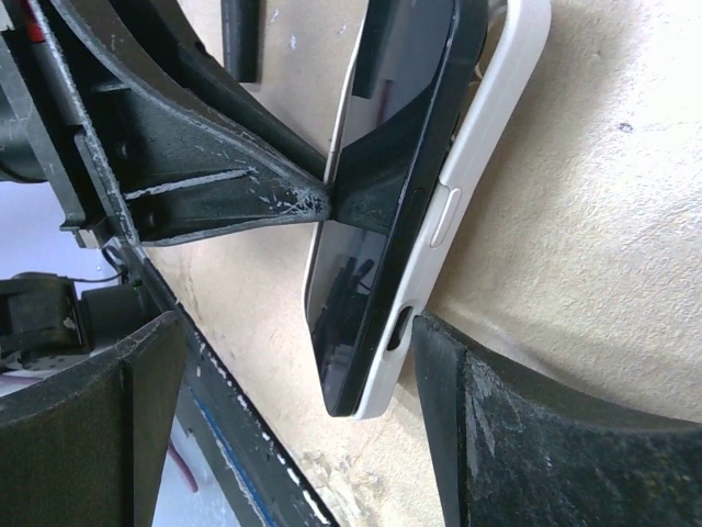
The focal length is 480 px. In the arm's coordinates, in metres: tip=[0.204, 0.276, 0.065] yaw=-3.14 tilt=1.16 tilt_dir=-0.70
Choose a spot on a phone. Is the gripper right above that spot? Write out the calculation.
Phone: at (411, 148)
Going straight down, the gripper lands at: (354, 308)
Offset right in the image ≈ 0.023 m
Offset up in the image ≈ 0.052 m
Image right, in the arm's axes = (cos(yaw), sin(yaw)) = (cos(-3.14), sin(-3.14)) = (-1.000, -0.002)
Image up, in the arm's axes = (-sin(yaw), cos(yaw)) = (0.002, -1.000)
Move = offset right × image right + offset up × image up = 0.023 × (-1.000, -0.002) + 0.052 × (0.002, -1.000) = (-0.023, -0.052) m
New position = tip + move = (0.204, 0.276) + (-0.023, -0.052) = (0.181, 0.224) m
Length of the move = √((-0.023)² + (-0.052)²) = 0.057 m
Lined up (within 0.02 m)? 0.057 ≥ 0.02, so no
